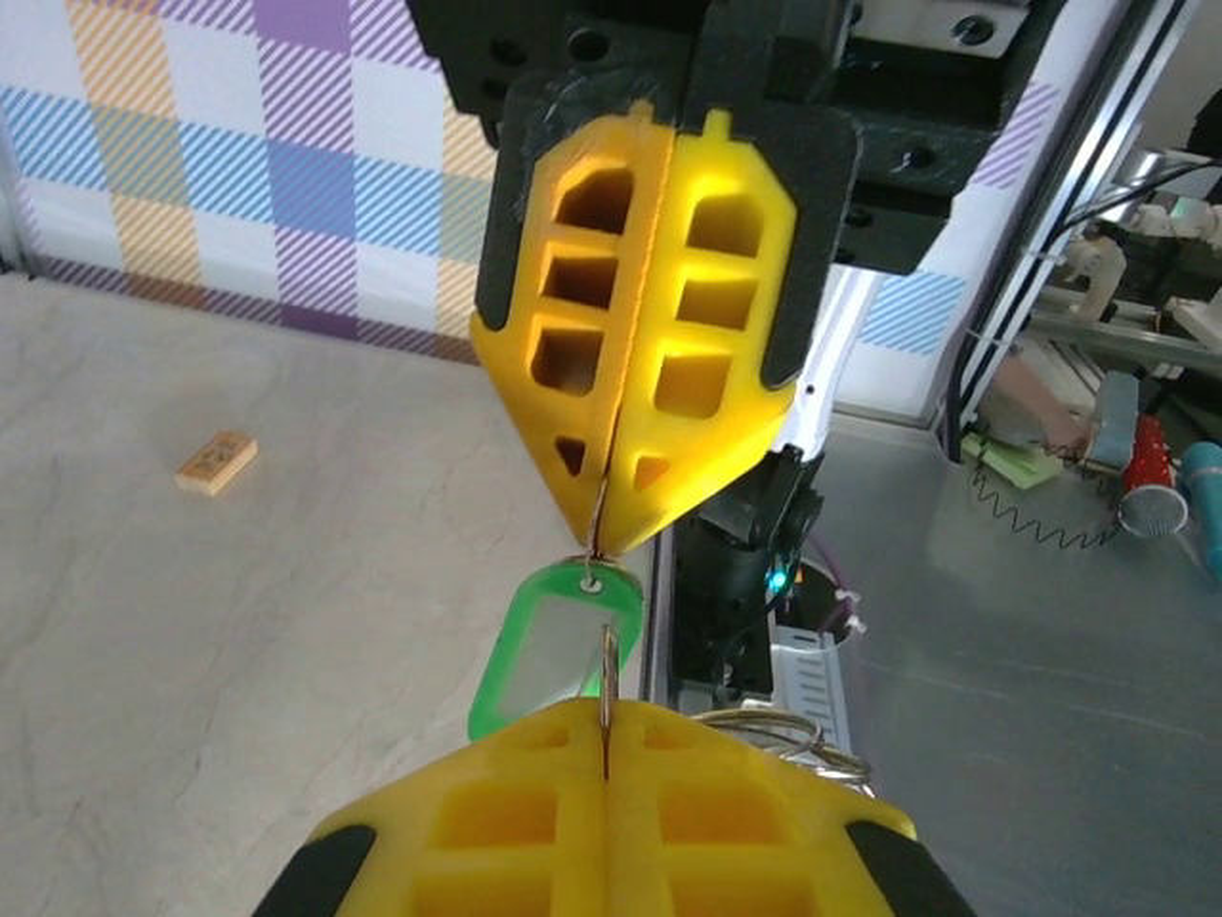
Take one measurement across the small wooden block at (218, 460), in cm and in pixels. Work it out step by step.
Actual size ≈ 6.3 cm
Endpoints: (189, 490), (245, 434)
Size in the image = √((245 - 189)² + (490 - 434)²) = 79 px
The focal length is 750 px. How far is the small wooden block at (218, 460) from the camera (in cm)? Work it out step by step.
Distance from the camera = focal length · actual size / size in the image = 750 · 6.3 / 79 = 59.8 cm
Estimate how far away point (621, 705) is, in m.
0.087
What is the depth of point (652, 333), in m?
0.109
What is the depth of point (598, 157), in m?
0.107
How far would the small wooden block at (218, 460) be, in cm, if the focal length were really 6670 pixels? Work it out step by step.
Distance from the camera = focal length · actual size / size in the image = 6670 · 6.3 / 79 = 531.9 cm
